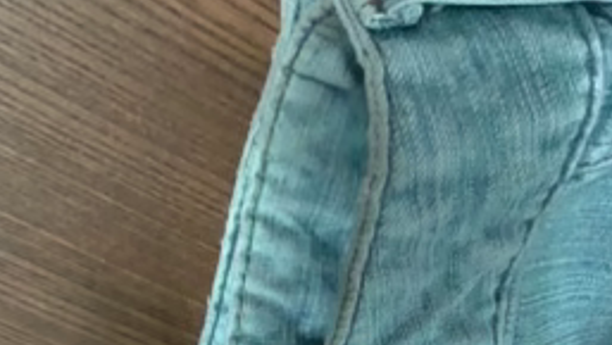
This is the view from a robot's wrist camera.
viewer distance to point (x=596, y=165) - 190 mm
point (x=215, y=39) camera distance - 180 mm
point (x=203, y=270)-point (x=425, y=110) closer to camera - point (x=425, y=110)
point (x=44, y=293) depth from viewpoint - 187 mm
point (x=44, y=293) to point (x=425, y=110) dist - 101 mm
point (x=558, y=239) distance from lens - 193 mm
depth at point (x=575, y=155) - 186 mm
